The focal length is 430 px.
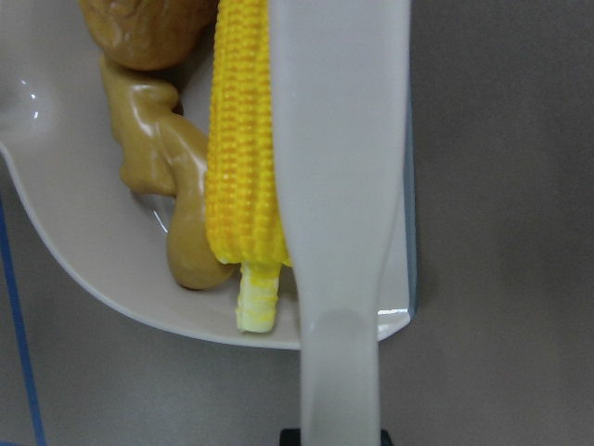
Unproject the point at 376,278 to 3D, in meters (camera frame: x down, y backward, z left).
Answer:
(0.015, -0.116, -0.021)

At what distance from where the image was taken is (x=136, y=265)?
207 mm

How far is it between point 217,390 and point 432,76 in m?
0.204

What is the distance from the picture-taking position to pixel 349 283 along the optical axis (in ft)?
0.377

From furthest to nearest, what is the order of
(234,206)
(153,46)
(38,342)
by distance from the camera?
(38,342), (153,46), (234,206)

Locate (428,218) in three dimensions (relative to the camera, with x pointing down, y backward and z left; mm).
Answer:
(-1, -195, -59)

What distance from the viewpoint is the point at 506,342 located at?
19.0cm

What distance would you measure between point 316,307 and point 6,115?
0.618ft

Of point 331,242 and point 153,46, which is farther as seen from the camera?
point 153,46

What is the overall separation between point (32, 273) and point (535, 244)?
31.0cm

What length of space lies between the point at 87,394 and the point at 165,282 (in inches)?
5.78

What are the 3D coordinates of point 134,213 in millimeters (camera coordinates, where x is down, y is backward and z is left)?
(-4, -226, 86)

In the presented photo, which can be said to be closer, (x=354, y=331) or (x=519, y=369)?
(x=354, y=331)

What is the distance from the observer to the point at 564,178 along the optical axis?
0.173 metres

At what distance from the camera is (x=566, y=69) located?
0.168 meters

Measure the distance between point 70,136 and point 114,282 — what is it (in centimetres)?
8.3

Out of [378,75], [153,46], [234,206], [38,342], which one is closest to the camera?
[378,75]

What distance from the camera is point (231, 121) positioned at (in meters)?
0.172

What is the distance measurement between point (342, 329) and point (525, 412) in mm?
129

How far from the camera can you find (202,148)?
0.198 metres

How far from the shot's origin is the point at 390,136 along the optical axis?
110mm

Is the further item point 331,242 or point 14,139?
point 14,139

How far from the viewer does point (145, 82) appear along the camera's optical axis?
0.686 feet
